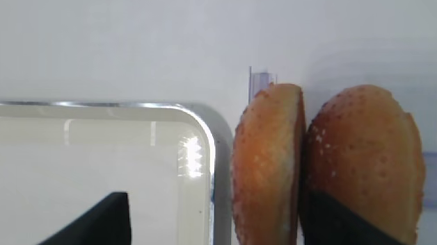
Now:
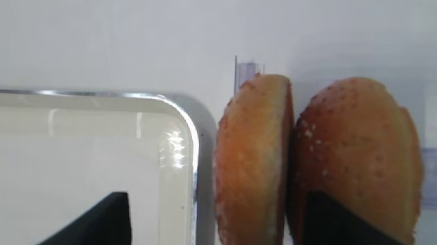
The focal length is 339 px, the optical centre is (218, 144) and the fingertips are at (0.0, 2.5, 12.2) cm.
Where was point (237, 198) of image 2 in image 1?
[253, 197]
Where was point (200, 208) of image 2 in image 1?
[217, 213]
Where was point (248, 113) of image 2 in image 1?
[263, 120]
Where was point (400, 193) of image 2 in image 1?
[403, 192]
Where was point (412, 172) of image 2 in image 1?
[414, 172]
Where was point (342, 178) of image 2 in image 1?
[349, 179]
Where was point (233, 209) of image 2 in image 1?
[249, 208]
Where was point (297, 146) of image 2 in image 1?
[308, 150]
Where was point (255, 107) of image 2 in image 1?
[269, 114]
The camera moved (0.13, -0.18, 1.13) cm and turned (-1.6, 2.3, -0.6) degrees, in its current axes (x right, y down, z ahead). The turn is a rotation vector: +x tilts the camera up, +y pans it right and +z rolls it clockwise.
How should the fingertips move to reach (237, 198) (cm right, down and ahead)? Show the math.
In image 1: (253, 197)
Lens distortion: small, but there's too little parallax to triangulate reliably
Depth ≈ 11.1 cm
Right of the camera = (x - centre x) × depth / focal length = (237 - 218) × 11.1 / 339 = 0.6 cm
Down from the camera = (y - centre y) × depth / focal length = (198 - 144) × 11.1 / 339 = 1.8 cm
Offset = (right, down, depth) - fingertips = (0.6, 1.8, 11.1) - (0.0, 2.5, 12.2) = (0.6, -0.7, -1.1) cm
Between the fingers? maybe
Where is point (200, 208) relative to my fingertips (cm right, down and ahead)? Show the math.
In image 1: (217, 213)
Lens distortion: small
With the camera's turn undone = (217, 213) rotated by (1.6, -2.3, 0.6) degrees = (203, 203)
Parallax in y = 203 - 208 = -5 px, too small to triangulate
Depth ≈ 21.7 cm
Right of the camera = (x - centre x) × depth / focal length = (200 - 218) × 21.7 / 339 = -1.2 cm
Down from the camera = (y - centre y) × depth / focal length = (208 - 144) × 21.7 / 339 = 4.1 cm
Offset = (right, down, depth) - fingertips = (-1.2, 4.1, 21.7) - (0.0, 2.5, 12.2) = (-1.2, 1.6, 9.5) cm
Between the fingers? no
